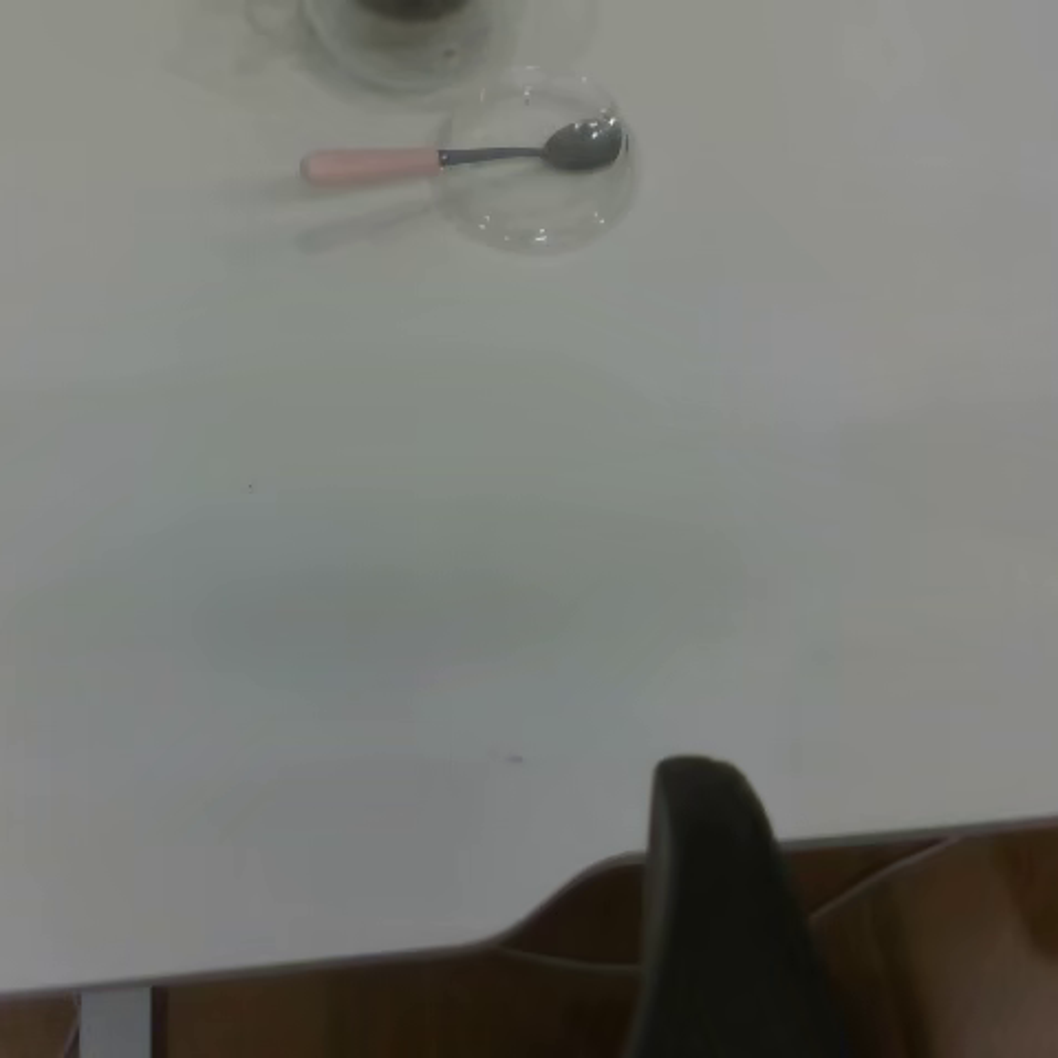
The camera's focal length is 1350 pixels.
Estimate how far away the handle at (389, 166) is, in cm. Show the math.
Real span ~ 5.9 cm
Edge pixels: (300, 169), (439, 165)
Apparent span = sqrt((439 - 300)**2 + (169 - 165)**2) = 139 px
Depth = focal length * real span / apparent span = 1350 * 5.9 / 139 = 57.3 cm
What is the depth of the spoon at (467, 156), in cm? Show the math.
Real span ~ 13.9 cm
Edge pixels: (303, 173), (625, 141)
Apparent span = sqrt((625 - 303)**2 + (173 - 141)**2) = 324 px
Depth = focal length * real span / apparent span = 1350 * 13.9 / 324 = 57.9 cm
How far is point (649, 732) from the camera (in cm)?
48.2
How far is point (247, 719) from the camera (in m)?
0.482
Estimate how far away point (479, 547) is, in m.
0.510
